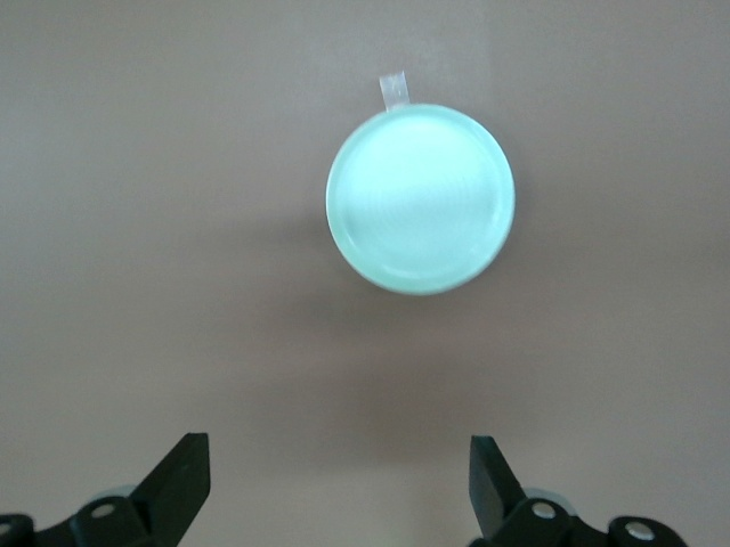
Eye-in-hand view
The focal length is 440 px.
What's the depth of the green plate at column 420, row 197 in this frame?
Roughly 44.2 cm
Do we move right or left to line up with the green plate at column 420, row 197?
Right
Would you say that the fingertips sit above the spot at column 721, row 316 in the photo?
No
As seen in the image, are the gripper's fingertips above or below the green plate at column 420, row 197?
Below
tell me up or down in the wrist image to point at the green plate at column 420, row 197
Up
